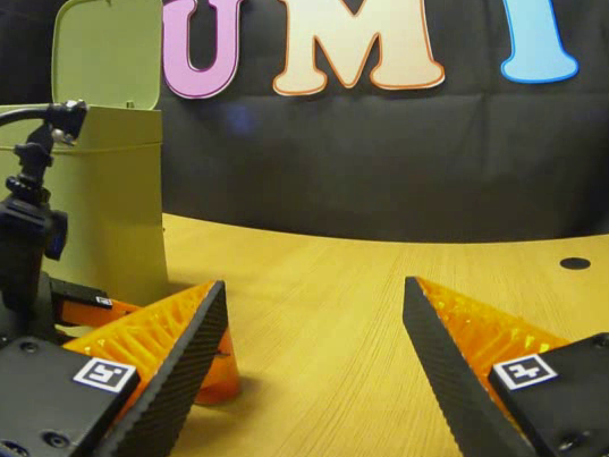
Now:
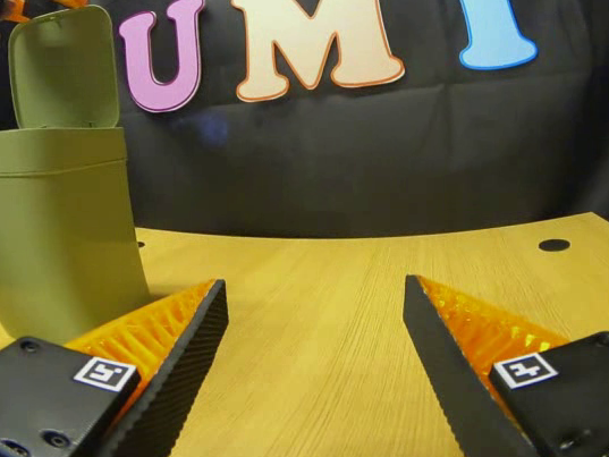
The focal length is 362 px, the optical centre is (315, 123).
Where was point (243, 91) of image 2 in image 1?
[279, 84]
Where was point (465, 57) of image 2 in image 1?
[506, 68]
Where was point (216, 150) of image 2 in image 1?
[247, 141]
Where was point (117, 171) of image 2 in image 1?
[150, 155]
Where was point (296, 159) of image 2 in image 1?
[328, 157]
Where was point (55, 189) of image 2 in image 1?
[84, 168]
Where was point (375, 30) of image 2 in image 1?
[418, 33]
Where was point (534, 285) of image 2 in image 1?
[552, 299]
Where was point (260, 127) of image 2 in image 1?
[293, 122]
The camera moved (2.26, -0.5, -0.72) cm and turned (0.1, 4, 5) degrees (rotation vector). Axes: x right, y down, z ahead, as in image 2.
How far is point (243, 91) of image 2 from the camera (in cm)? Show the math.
Same point in image 1: (279, 84)
Lens distortion: small
Without the rotation = (279, 84) rotated by (-0.1, -4, -5) degrees = (250, 89)
Shift in x = 250 - 243 = 7 px, too small to triangulate
Estimated depth ≈ 83.4 cm
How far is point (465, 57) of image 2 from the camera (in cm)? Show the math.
Same point in image 1: (506, 68)
Lens distortion: too large to triangulate
Estimated depth ≈ 70.5 cm
